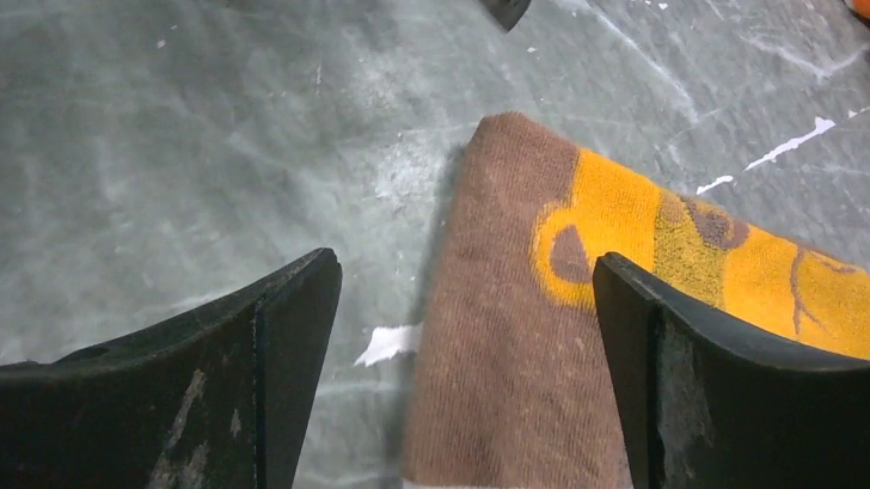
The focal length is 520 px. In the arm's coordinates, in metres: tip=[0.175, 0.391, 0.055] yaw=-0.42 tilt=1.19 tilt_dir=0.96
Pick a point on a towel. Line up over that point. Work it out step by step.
Towel: pixel (512, 423)
Spot straight below the gripper: (427, 279)
Gap right in the image ≈ 0.030 m
Gap up in the image ≈ -0.047 m
Image right, in the arm's axes = (cos(yaw), sin(yaw)) = (cos(-0.42), sin(-0.42)) = (0.913, -0.408)
Image up, in the arm's axes = (-sin(yaw), cos(yaw)) = (0.408, 0.913)
Move = gap right × image right + gap up × image up = 0.030 × (0.913, -0.408) + (-0.047) × (0.408, 0.913) = (0.008, -0.055) m
New position = tip + move = (0.175, 0.391) + (0.008, -0.055) = (0.183, 0.336) m
Length of the move = √(0.008² + (-0.055)²) = 0.056 m
Lined up before moving (within 0.02 m)? 0.056 ≥ 0.02, so no
